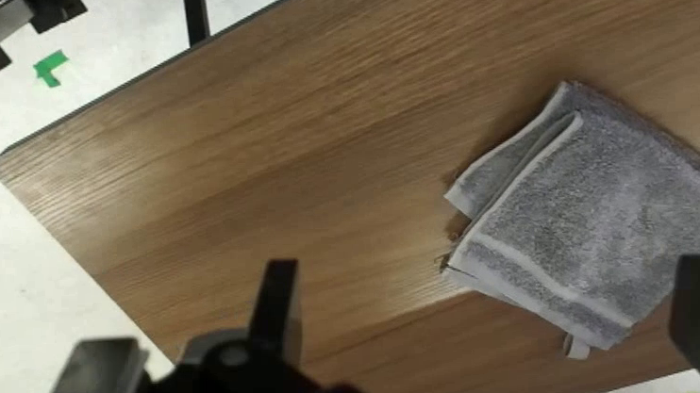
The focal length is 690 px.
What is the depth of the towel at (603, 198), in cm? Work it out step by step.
Actual span ≈ 18.5 cm
Endpoints: (498, 297), (670, 136)
Span in the image = √((670 - 498)² + (297 - 136)²) = 236 px
Distance from the camera = focal length × actual span / span in the image = 690 × 18.5 / 236 = 54.1 cm
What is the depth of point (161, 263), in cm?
60.5
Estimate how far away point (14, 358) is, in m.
1.811
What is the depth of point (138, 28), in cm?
126.1
